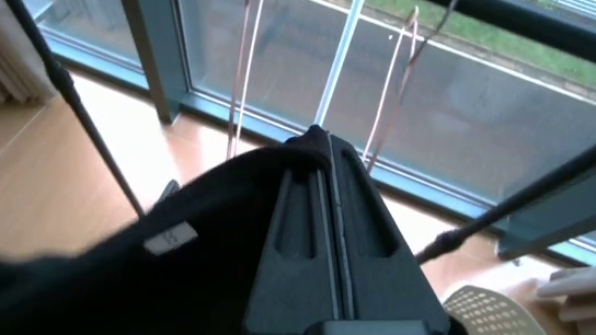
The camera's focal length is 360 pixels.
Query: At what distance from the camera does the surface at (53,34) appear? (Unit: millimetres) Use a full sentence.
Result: Measured from the camera, the surface at (53,34) is 1541 millimetres away.
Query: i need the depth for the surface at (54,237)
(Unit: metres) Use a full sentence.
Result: The depth of the surface at (54,237) is 1.223 metres.
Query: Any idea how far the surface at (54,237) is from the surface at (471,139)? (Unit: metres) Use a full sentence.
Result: Taking depth into account, the surface at (54,237) and the surface at (471,139) are 1.489 metres apart.
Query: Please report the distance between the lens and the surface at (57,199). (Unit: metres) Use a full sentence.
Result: Relative to the camera, the surface at (57,199) sits at a depth of 1.286 metres.
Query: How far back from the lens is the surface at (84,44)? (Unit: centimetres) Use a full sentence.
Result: In this image, the depth of the surface at (84,44) is roughly 154.3 centimetres.
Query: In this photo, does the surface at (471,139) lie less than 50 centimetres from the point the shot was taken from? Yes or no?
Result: No.
